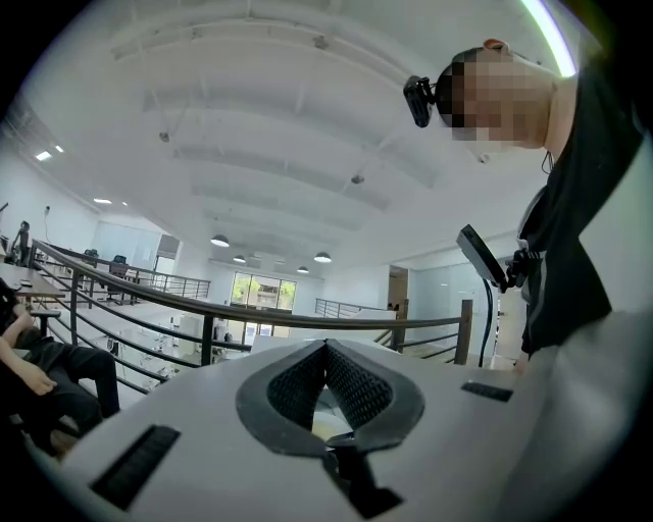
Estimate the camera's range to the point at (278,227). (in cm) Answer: 588.0 cm from the camera.
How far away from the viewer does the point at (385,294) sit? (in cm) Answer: Looks like 481.7 cm.
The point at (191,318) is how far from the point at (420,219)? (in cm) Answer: Looks like 974.6 cm.
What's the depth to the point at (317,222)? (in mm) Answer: The depth is 5463 mm.
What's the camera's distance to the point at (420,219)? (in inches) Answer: Around 131.3 in.
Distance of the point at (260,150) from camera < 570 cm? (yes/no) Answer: Yes.
